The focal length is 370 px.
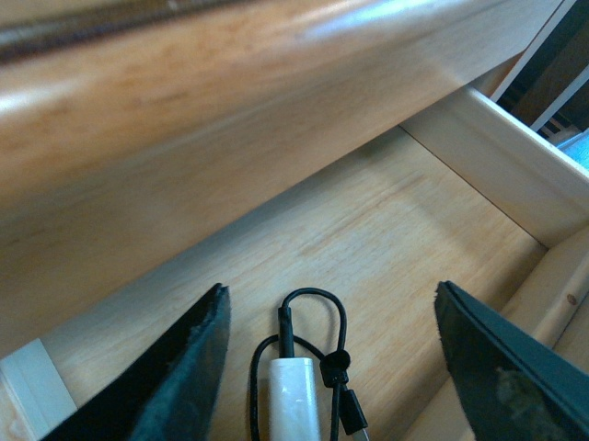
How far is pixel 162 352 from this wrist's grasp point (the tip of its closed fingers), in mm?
47

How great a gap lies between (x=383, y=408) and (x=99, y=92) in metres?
0.227

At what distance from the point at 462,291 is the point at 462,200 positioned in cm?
25.5

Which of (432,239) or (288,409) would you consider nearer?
(288,409)

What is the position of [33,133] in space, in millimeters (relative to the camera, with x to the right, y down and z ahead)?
(-47, -17, 66)

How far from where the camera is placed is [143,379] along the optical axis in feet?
0.217

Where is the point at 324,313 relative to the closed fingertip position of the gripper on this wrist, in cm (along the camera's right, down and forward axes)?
(1.0, 4.2, 14.9)

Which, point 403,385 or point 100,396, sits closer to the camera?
point 100,396

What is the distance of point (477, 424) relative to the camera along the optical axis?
0.083 metres

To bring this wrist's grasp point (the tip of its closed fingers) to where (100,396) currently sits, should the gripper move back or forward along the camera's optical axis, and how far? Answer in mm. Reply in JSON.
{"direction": "back", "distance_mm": 39}

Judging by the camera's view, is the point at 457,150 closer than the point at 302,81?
No

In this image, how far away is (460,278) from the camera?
0.281m

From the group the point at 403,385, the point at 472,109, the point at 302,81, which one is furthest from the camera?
the point at 472,109

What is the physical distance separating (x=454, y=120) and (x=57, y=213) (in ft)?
1.011

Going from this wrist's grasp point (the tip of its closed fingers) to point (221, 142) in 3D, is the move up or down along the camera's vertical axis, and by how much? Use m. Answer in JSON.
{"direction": "up", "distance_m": 0.040}

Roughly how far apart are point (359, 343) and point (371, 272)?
5.4 centimetres

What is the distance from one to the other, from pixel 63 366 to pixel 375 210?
9.35 inches

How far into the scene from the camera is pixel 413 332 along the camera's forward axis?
0.834 feet

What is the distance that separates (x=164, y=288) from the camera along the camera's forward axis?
0.238 metres

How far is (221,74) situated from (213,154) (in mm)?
22

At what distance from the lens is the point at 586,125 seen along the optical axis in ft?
2.558

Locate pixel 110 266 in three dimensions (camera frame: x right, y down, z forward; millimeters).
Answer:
(-55, 12, 110)

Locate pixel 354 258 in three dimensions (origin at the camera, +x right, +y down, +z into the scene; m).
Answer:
(0.046, 0.025, 0.277)

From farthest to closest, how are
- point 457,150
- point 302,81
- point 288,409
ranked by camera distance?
point 457,150 → point 288,409 → point 302,81

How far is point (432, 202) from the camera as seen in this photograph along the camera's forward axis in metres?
0.316

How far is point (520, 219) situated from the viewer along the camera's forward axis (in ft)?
1.018

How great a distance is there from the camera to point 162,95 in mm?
75
